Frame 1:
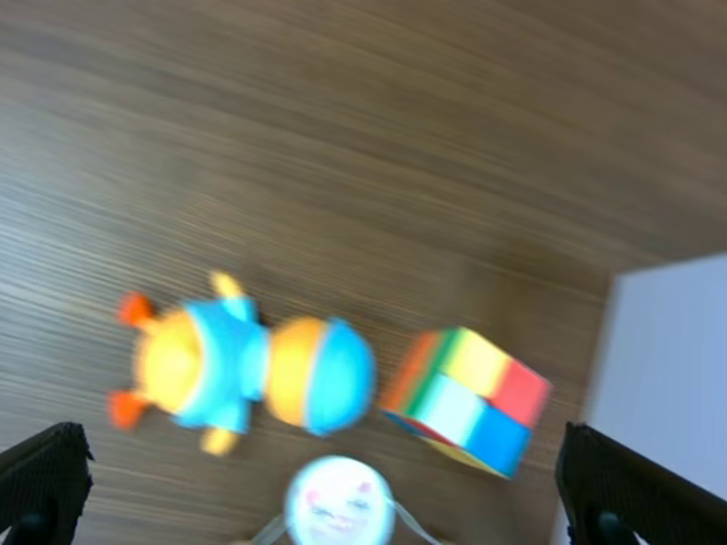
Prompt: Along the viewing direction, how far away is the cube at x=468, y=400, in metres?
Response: 0.23

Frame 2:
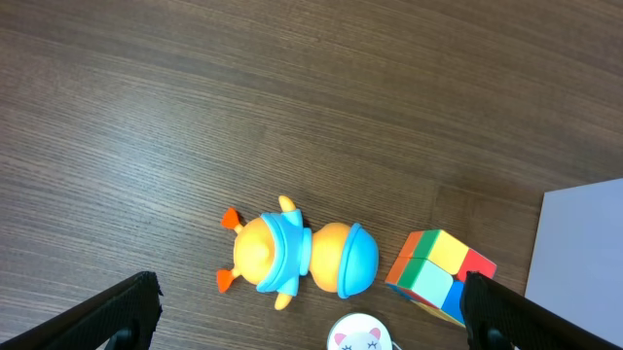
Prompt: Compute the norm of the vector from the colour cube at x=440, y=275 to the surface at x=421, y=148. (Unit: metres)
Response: 0.12

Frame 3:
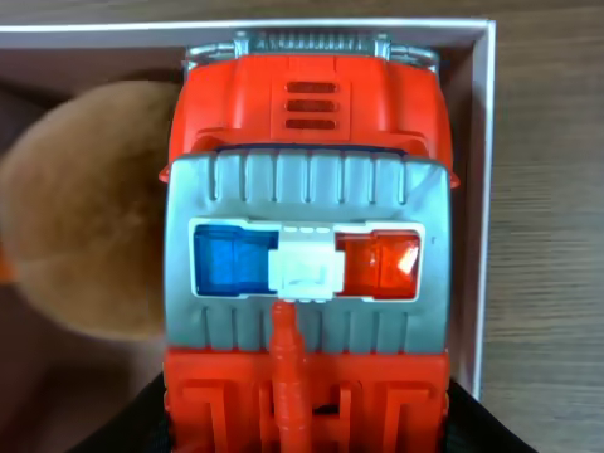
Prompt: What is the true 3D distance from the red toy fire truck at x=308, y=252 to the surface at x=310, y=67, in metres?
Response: 0.03

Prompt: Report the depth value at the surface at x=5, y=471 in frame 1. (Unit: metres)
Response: 0.07

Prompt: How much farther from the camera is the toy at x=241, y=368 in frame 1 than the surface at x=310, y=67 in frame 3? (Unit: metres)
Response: 0.14

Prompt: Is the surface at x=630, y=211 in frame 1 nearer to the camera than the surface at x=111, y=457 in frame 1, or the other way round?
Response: surface at x=111, y=457 in frame 1

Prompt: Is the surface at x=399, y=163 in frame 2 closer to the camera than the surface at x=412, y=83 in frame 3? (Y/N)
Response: N

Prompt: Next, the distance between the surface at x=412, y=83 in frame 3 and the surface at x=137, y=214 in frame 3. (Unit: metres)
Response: 0.09

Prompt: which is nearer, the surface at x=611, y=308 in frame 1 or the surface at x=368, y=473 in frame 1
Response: surface at x=368, y=473 in frame 1

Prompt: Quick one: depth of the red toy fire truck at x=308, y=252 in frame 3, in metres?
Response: 0.06

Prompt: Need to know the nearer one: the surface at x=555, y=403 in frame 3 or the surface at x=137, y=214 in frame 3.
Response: surface at x=137, y=214 in frame 3

